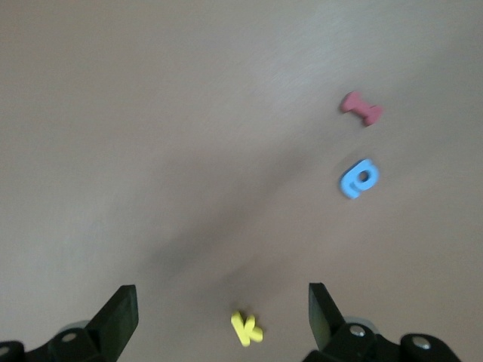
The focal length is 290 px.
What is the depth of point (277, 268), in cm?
28.2
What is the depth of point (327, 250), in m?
0.28
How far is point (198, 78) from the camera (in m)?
0.25
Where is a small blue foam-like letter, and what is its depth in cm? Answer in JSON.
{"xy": [352, 185], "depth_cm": 25.9}
